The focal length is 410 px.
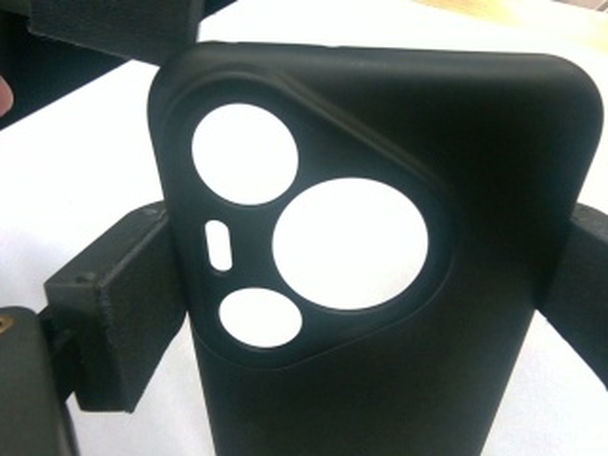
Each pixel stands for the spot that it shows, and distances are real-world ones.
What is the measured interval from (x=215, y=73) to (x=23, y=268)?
283mm

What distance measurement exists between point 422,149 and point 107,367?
2.63 inches

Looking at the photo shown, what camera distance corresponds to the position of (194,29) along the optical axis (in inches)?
3.89

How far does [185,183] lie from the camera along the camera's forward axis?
0.265ft

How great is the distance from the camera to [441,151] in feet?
0.243

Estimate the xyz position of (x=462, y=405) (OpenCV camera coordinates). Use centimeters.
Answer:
(3.9, 4.3, 9.8)

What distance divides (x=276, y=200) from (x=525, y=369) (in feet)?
0.546

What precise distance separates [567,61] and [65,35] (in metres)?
0.109

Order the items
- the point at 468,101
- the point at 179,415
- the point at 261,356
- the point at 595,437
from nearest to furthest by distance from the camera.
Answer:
the point at 468,101 < the point at 261,356 < the point at 595,437 < the point at 179,415

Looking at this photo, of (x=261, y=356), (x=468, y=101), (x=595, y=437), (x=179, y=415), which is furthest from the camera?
(x=179, y=415)

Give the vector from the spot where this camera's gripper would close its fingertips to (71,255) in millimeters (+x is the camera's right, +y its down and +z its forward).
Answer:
(-172, 12, 175)

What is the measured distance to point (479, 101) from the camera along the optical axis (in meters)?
0.070

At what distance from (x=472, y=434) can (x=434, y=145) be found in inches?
3.02

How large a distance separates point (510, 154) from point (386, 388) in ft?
0.193

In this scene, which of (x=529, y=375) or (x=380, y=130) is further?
(x=529, y=375)

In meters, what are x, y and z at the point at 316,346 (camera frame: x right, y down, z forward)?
(0.003, 0.027, 0.093)

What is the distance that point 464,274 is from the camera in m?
0.084

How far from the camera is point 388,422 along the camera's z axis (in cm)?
10.1

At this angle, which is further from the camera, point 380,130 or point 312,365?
point 312,365

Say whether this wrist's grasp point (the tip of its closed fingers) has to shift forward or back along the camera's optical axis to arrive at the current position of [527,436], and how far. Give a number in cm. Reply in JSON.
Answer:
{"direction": "forward", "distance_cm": 5.7}

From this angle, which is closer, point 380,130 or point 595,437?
point 380,130

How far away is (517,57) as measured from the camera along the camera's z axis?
2.75 inches

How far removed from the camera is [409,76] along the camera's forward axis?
7.0cm

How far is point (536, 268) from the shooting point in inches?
3.27

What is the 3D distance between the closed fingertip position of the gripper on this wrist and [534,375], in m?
0.130

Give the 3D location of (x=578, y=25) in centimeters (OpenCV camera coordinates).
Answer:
(25.8, -19.0, 37.0)

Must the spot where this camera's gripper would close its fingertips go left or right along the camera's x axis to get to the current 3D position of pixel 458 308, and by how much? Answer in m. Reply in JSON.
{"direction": "right", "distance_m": 0.018}
